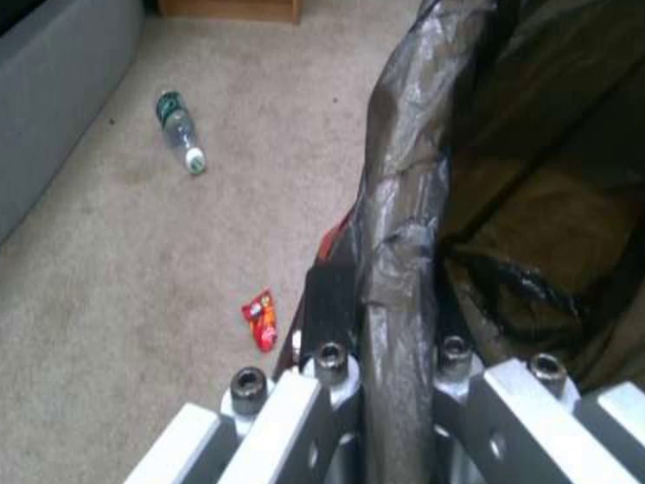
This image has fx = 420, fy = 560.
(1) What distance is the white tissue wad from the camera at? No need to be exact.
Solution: can't see any white tissue wad
(2) depth of the spot at pixel [165, 22]
No need to be exact.
Solution: 1157 millimetres
(3) I want to know how far the spot at pixel [40, 474] is from the camera. No need to be exact.
Solution: 470 millimetres
(4) What depth would a depth sensor at the camera report for the small red wrapper? No need to be exact.
Solution: 587 millimetres
